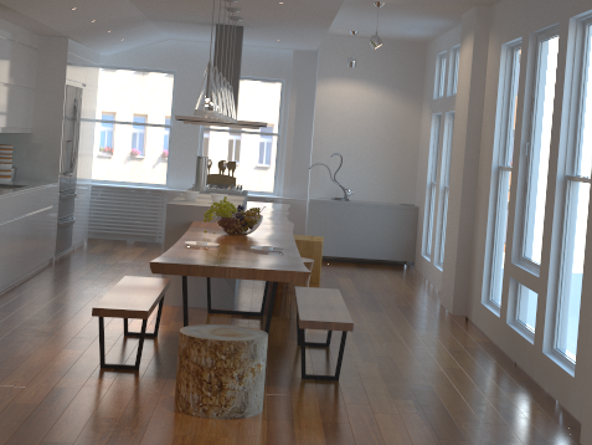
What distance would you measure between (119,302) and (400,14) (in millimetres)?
4984

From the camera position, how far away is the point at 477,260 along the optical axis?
9282 mm

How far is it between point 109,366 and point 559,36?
3.49m

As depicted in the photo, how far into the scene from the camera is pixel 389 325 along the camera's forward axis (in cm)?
888

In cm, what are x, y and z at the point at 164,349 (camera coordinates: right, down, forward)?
(-85, 83, 733)

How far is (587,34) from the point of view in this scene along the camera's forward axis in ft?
22.1

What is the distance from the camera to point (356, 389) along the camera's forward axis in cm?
651

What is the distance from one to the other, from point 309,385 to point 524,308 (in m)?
2.05

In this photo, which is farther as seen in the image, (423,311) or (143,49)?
(143,49)

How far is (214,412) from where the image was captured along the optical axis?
566 cm

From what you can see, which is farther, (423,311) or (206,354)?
(423,311)

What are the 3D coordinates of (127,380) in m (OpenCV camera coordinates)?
(-0.95, 0.89, 6.39)

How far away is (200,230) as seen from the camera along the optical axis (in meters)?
8.27

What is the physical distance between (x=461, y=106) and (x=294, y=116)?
423 centimetres

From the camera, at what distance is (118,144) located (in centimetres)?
1397

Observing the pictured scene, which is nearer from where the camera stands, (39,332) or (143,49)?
(39,332)

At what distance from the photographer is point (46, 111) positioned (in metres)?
11.3

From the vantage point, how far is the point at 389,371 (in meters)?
7.10

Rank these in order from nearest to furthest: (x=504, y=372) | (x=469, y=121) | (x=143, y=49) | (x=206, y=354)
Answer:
(x=206, y=354) → (x=504, y=372) → (x=469, y=121) → (x=143, y=49)

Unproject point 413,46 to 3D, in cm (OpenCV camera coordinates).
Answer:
(144, -215, 1331)

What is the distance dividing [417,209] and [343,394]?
22.6ft

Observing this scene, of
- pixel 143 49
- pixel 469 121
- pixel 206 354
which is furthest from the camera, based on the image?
pixel 143 49

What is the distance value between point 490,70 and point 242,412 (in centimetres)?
459
